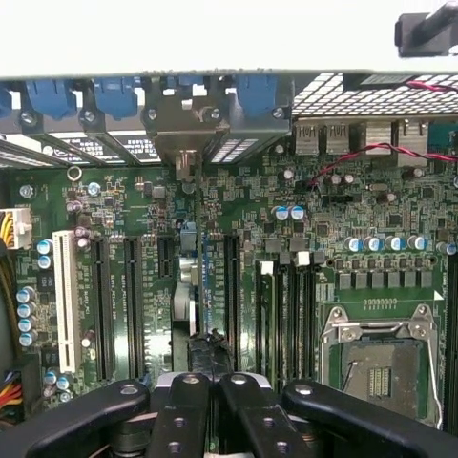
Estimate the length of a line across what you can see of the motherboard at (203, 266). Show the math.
Physical span ≈ 27.7 cm
Edge pixels: (16, 257), (453, 280)
Span in pixels = √((453 - 16)² + (280 - 257)²) = 438 px
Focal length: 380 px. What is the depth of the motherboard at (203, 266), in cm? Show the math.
Distance from the camera = focal length × physical span / span in pixels = 380 × 27.7 / 438 = 24.0 cm
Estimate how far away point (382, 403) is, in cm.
24.2
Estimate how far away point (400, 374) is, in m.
0.24
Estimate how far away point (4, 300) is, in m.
0.23
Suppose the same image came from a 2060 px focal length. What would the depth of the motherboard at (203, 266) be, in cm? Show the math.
Distance from the camera = focal length × physical span / span in pixels = 2060 × 27.7 / 438 = 130.3 cm
